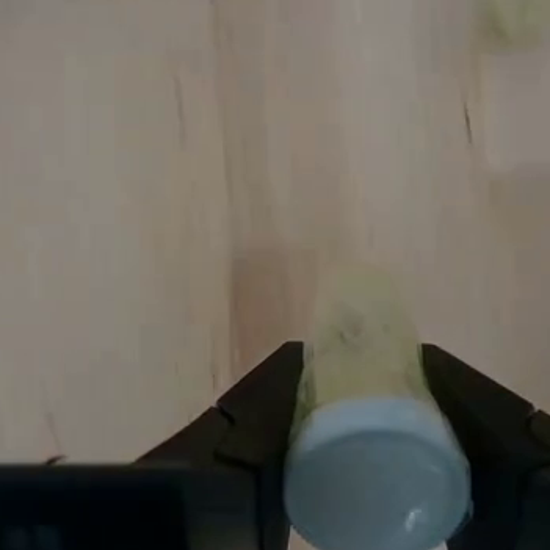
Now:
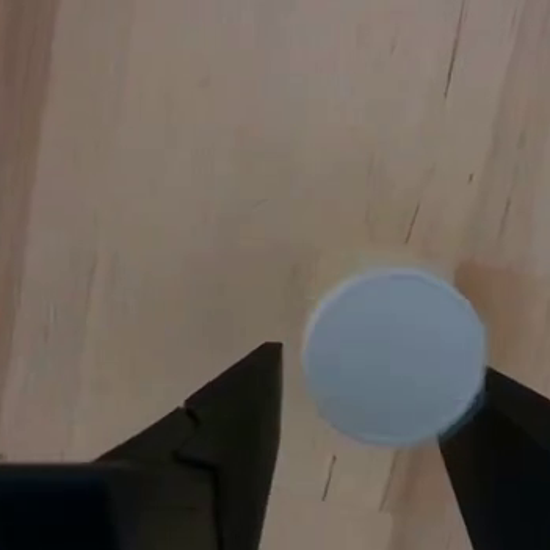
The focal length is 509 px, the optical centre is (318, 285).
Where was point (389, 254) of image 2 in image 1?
[181, 263]
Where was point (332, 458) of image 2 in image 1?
hidden
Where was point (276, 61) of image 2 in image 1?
[65, 158]
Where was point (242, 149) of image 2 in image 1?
[59, 222]
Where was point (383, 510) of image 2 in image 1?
hidden
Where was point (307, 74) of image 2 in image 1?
[88, 160]
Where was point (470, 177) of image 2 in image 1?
[220, 193]
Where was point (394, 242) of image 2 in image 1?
[182, 253]
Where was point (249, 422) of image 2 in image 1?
on the gripper
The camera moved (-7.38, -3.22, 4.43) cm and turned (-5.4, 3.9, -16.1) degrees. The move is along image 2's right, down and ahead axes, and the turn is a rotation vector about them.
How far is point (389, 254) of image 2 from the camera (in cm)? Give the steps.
In image 1: (181, 263)
Lens distortion: small
Without the rotation = (181, 263) rotated by (5.4, -3.9, 16.1) degrees = (160, 171)
Disparity in x = 160 − 389 = -229 px
Pixels from centre = 160 − 318 = -158 px
Depth = (focal length × move right − pixels from centre × move ahead) ÷ disparity = (509 × (-7.38) − (-158) × 4.43) ÷ (-229) = (-3756.42 − (-699.94)) ÷ (-229) = -3056.48 ÷ (-229) = 13.3 cm
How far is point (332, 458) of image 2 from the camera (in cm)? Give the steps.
In image 1: hidden, so can't triangulate
Depth by eye ≈ 14.2 cm
